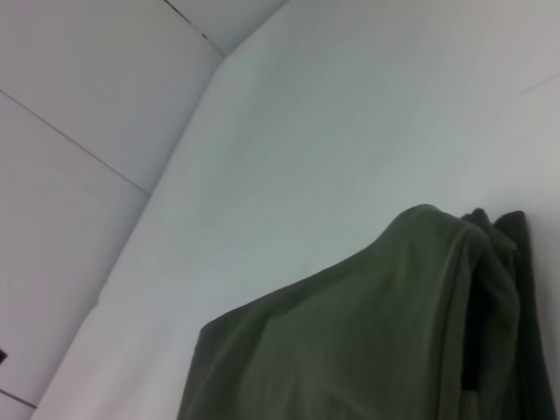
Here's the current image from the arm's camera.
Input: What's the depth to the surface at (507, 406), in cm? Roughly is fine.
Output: 23 centimetres.
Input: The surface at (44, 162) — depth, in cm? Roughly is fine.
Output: 88 centimetres.
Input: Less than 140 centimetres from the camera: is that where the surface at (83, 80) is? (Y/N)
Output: Y.
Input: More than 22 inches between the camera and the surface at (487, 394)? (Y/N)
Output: N.
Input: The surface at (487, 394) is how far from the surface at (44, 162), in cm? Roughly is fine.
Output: 80 centimetres.
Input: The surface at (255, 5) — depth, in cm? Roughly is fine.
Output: 107 centimetres.
